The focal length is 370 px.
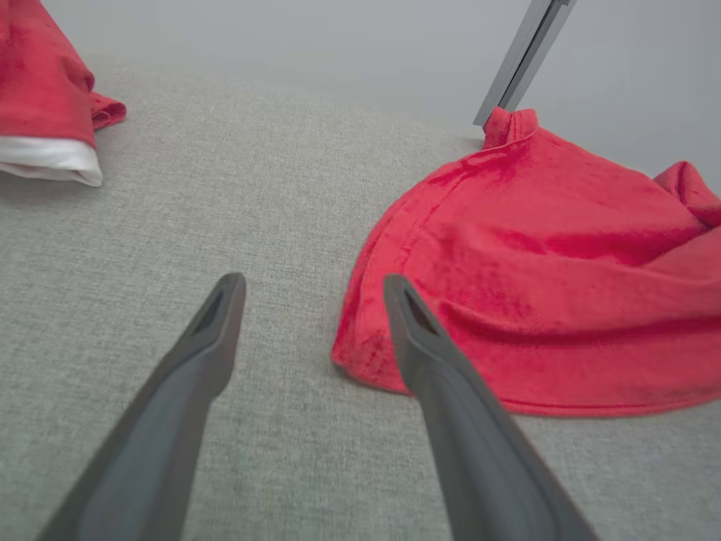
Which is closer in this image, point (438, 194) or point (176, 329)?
point (176, 329)

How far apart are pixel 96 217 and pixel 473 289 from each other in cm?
18.7

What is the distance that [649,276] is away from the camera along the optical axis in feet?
0.598

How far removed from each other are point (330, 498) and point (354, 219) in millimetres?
136

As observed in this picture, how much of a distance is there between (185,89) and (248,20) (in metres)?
0.372

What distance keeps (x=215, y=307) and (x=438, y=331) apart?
54mm

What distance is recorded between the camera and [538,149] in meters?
0.295

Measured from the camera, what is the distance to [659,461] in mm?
158

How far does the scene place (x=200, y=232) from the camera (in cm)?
17.6

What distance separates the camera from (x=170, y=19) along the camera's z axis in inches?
21.69

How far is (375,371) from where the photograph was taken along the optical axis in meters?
0.145

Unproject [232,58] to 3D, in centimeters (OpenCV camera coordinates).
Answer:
(-21.7, -36.1, 59.5)

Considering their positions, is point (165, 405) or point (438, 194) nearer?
point (165, 405)

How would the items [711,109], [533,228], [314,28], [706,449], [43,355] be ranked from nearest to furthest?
[43,355] < [706,449] < [533,228] < [314,28] < [711,109]

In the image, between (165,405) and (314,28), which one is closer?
(165,405)

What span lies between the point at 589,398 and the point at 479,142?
232mm

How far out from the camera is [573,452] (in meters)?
0.151

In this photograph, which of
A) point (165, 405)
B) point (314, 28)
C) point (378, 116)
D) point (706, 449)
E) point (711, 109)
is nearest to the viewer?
point (165, 405)

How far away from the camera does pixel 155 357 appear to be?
132 mm

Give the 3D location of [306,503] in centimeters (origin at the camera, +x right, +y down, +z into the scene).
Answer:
(-1.7, 7.4, 11.7)

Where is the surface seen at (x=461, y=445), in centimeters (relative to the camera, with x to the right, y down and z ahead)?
(1.7, 2.9, 6.4)

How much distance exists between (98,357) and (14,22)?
163mm

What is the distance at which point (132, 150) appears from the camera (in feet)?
0.684
